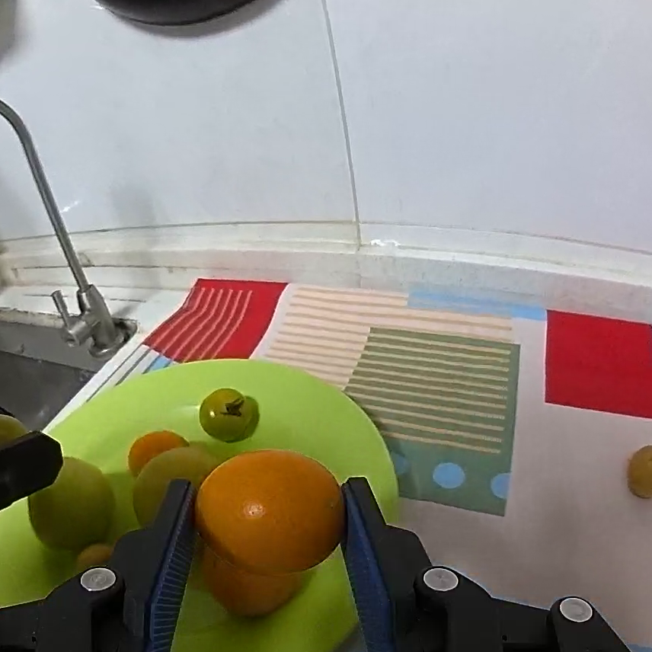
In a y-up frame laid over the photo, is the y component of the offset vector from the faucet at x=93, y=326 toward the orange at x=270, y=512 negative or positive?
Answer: Negative.
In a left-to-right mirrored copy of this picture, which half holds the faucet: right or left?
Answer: Right.
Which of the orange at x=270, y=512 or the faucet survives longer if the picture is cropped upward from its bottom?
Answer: The faucet.
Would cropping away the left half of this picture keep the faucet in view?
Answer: No.
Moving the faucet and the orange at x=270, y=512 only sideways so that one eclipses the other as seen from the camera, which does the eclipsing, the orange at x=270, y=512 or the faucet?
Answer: The orange.
